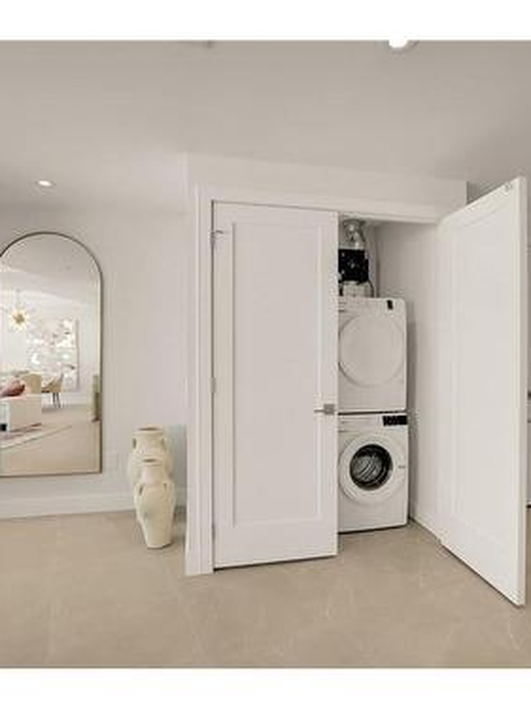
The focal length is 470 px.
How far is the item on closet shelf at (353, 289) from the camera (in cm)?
353.5
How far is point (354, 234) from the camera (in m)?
3.658
